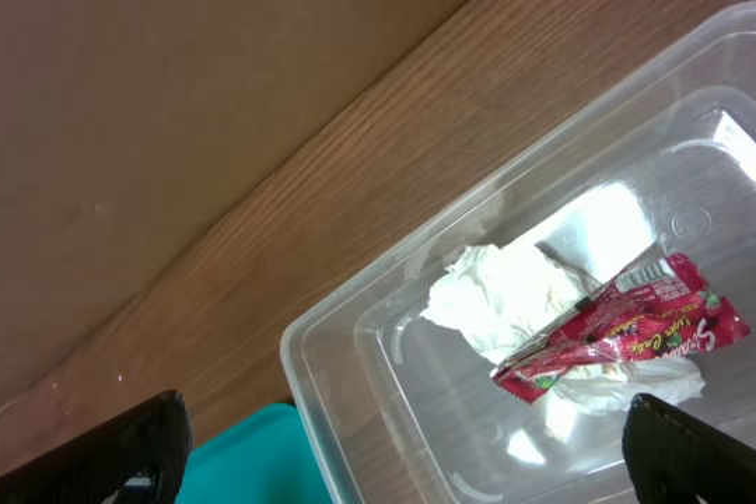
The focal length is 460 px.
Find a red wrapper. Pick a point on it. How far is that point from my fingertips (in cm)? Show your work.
Where the fingertips would meet: pixel (403, 417), depth ≈ 9.5 cm
Red wrapper: pixel (655, 315), depth ≈ 24.8 cm
Ahead = object depth - fingertip depth = 24.8 - 9.5 = 15.3 cm
Right of the fingertips ≈ 13.8 cm
Down from the fingertips ≈ 0.1 cm
Distance = sqrt(ahead^2 + right^2 + down^2) = sqrt(15.3^2 + 13.8^2 + 0.1^2) = 20.6 cm
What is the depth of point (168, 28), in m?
0.279
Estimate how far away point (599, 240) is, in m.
0.305
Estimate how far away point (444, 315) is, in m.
0.325
